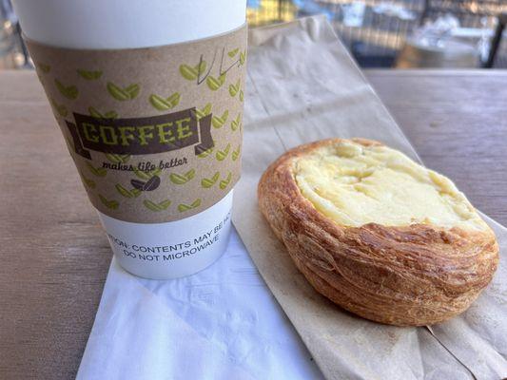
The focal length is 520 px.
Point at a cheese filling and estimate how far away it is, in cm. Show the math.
Position in the image: (380, 189)
Opposite edges: (293, 168), (483, 221)
Size in the image = sqrt((483 - 293)^2 + (221 - 168)^2) = 197 px
True size: about 9.6 cm
Depth = focal length * true size / size in the image = 520 * 9.6 / 197 = 25.3 cm
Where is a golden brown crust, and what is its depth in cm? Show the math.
Position in the image: (378, 255)
Opposite edges: (260, 205), (477, 296)
Size in the image = sqrt((477 - 260)^2 + (296 - 205)^2) = 235 px
True size: about 9.9 cm
Depth = focal length * true size / size in the image = 520 * 9.9 / 235 = 21.9 cm
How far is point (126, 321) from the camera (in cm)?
21.7
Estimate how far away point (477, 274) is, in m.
0.216
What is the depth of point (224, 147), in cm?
21.1
